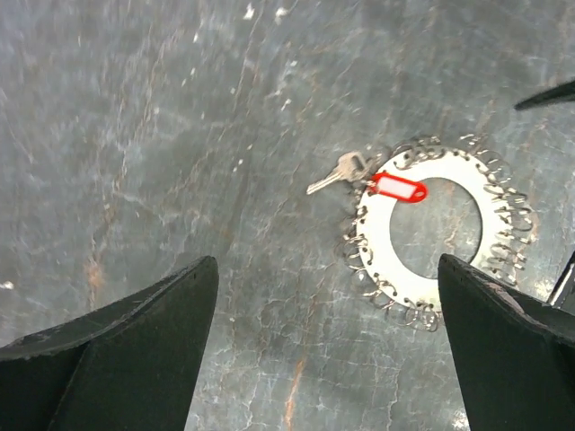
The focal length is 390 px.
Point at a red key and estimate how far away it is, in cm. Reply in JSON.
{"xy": [408, 190], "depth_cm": 32.1}
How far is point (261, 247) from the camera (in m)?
0.30
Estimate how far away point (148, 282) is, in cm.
28.7
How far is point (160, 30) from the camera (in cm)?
29.1
